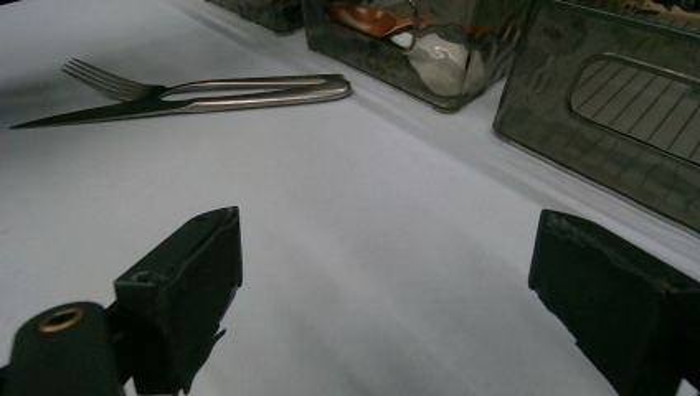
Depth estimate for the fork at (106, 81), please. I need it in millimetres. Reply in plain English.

In camera coordinates, the fork at (106, 81) has a depth of 277 mm.

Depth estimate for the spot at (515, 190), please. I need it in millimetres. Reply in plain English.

In camera coordinates, the spot at (515, 190) has a depth of 182 mm.

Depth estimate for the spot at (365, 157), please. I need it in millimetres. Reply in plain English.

In camera coordinates, the spot at (365, 157) has a depth of 205 mm.

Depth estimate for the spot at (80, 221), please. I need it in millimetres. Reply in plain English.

In camera coordinates, the spot at (80, 221) has a depth of 183 mm.

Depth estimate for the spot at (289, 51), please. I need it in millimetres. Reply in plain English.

In camera coordinates, the spot at (289, 51) has a depth of 296 mm.

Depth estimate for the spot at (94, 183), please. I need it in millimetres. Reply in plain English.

In camera coordinates, the spot at (94, 183) has a depth of 202 mm.

